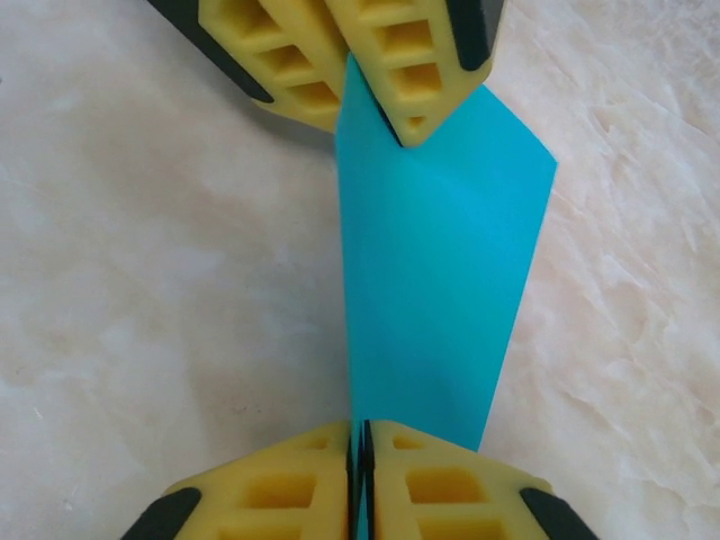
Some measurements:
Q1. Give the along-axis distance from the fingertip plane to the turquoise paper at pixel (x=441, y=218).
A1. 6.0 cm

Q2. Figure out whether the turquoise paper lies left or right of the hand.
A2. Right

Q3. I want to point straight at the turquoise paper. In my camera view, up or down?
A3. Up

